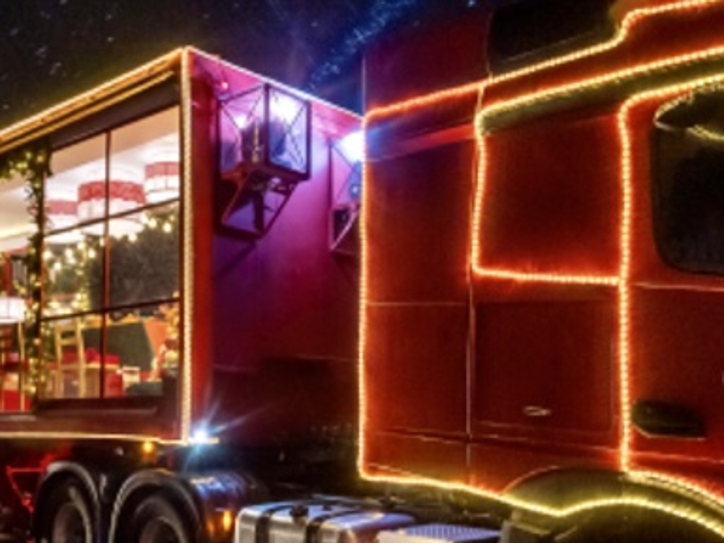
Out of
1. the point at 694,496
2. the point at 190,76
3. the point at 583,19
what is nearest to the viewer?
the point at 694,496

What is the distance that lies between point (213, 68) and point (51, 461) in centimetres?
356

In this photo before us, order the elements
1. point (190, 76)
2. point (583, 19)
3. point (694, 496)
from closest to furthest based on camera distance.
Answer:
point (694, 496) → point (583, 19) → point (190, 76)

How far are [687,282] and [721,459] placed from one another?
2.41 feet

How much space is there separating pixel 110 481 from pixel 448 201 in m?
3.70

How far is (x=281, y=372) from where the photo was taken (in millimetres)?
6689

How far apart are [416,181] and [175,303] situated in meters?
2.08

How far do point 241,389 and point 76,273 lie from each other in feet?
18.7

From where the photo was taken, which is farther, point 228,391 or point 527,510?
point 228,391

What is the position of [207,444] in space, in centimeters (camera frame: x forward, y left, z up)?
(630, 113, -125)

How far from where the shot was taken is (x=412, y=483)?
192 inches

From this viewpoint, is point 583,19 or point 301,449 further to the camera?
point 301,449

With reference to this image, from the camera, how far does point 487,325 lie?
182 inches

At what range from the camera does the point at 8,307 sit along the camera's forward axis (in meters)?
9.94

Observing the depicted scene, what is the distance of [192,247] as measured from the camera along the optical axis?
6.02 m

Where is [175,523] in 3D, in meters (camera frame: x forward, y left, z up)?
(6.19, 1.35, -1.81)

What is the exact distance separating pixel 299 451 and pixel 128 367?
396cm

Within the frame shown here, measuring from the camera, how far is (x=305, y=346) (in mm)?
6881

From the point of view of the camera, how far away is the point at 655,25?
14.2 feet

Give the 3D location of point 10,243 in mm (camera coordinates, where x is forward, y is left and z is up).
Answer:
(11375, 4662, 371)

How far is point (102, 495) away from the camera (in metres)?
6.80

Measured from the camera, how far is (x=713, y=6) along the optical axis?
4.17 m

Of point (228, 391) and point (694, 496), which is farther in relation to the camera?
point (228, 391)
